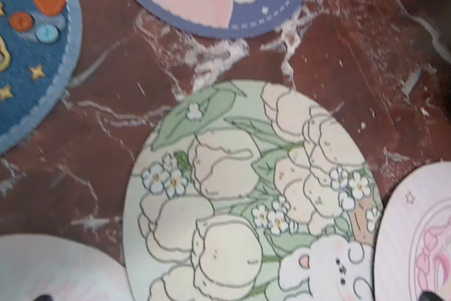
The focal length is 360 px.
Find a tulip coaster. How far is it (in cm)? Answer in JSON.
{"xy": [255, 206], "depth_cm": 23.5}
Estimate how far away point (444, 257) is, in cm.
26.4
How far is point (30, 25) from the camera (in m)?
0.229
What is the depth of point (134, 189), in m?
0.216
